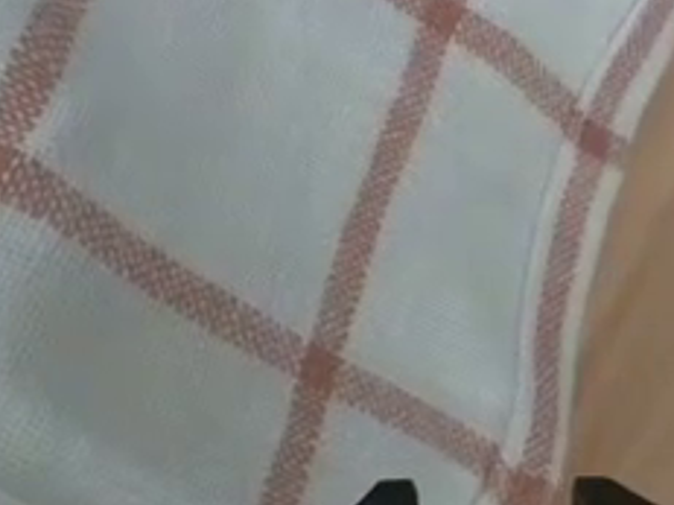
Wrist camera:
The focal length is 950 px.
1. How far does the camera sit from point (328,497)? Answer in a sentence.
Measured from the camera, point (328,497) is 6.9 in away.
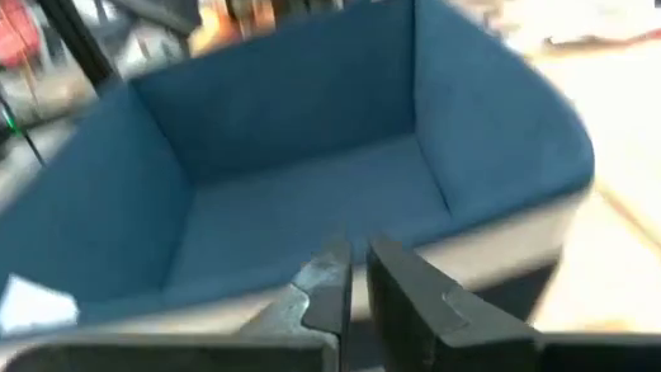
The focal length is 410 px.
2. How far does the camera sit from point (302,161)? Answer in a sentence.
Measured from the camera, point (302,161) is 16.3 in away.
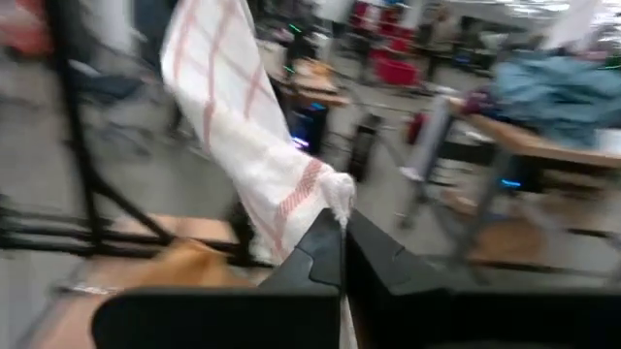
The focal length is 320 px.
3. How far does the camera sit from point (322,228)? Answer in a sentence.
Measured from the camera, point (322,228) is 3.5 in away.
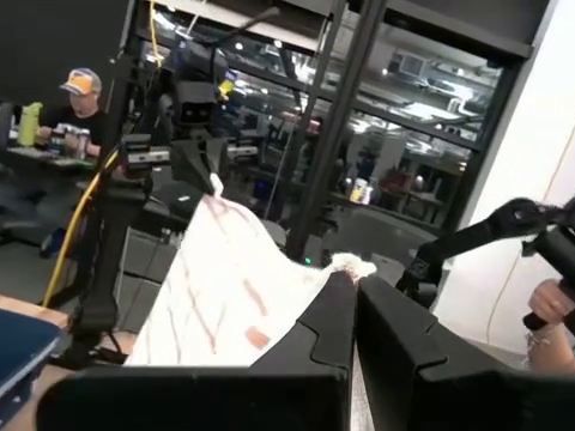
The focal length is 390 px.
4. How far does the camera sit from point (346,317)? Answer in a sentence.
Measured from the camera, point (346,317) is 2.9 in away.
